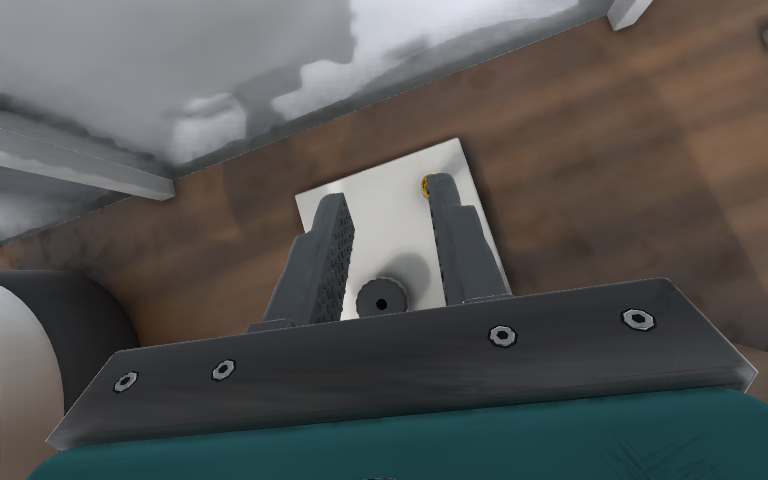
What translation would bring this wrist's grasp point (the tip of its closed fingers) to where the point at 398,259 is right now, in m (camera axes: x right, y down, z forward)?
(0.009, 0.031, 0.122)

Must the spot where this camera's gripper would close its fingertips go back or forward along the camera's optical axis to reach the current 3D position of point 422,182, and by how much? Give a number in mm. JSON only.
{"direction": "forward", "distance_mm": 94}

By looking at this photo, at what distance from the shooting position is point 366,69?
0.942 ft

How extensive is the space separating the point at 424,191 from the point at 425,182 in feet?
0.046

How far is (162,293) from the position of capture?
0.316m

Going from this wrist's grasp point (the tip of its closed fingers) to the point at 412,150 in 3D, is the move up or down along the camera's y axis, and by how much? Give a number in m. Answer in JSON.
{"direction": "up", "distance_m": 0.057}

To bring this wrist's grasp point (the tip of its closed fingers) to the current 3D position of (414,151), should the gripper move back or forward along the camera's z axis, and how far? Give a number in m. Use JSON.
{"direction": "forward", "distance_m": 0.135}

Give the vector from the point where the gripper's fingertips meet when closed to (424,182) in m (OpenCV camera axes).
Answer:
(0.027, -0.026, 0.101)

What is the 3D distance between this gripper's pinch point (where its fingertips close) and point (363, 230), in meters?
0.129

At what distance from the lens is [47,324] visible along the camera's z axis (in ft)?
0.848

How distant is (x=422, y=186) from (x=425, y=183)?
16 mm

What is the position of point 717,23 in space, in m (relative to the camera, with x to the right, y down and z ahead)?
(0.243, -0.158, 0.256)

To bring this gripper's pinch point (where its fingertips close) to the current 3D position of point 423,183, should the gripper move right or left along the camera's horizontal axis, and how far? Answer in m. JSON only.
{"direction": "right", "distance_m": 0.026}

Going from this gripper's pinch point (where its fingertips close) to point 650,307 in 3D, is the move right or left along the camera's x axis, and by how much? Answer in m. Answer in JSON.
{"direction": "right", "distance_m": 0.041}

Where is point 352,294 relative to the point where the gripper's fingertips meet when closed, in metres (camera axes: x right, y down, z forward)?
(-0.027, 0.059, 0.126)

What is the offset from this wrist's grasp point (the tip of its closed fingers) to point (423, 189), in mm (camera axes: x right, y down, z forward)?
(25, -20, 94)

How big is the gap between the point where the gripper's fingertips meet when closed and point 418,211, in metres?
0.124

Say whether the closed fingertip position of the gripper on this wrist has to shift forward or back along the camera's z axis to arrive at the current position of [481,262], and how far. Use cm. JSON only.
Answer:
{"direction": "back", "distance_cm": 5.9}

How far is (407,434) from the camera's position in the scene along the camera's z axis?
0.157ft
